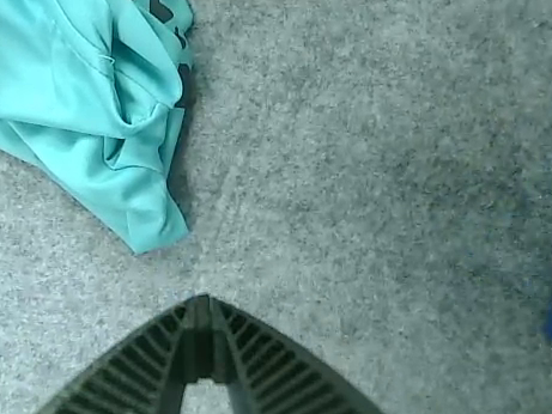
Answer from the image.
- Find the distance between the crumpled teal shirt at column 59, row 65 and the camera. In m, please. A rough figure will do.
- 0.23 meters
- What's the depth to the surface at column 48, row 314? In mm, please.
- 267 millimeters
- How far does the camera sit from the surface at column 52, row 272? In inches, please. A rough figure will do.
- 11 inches
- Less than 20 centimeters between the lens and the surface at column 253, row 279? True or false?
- false
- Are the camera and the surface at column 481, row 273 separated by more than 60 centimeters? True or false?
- false
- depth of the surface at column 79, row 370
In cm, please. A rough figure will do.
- 27 centimeters
